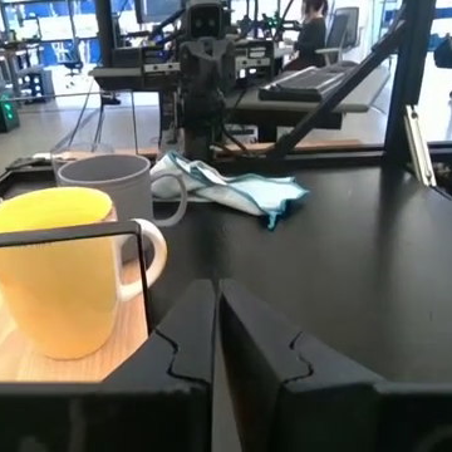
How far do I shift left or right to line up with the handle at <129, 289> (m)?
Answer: 0.047 m left
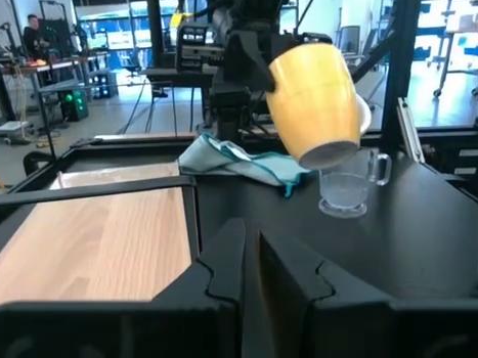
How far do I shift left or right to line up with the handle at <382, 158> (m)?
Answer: 0.207 m right
